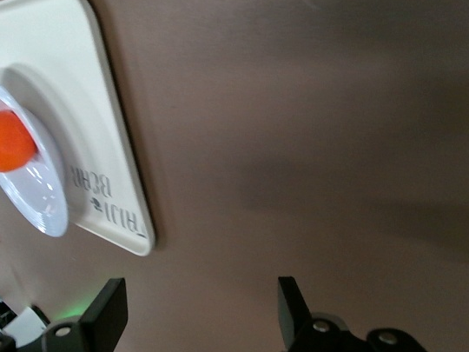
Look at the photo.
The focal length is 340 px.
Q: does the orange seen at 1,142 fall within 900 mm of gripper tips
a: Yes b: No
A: a
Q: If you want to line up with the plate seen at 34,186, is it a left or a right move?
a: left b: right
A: a
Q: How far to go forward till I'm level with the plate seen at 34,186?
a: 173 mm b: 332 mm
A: b
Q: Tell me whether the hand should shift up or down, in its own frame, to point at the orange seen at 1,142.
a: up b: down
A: a
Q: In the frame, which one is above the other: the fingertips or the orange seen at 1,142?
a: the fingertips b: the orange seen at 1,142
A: b
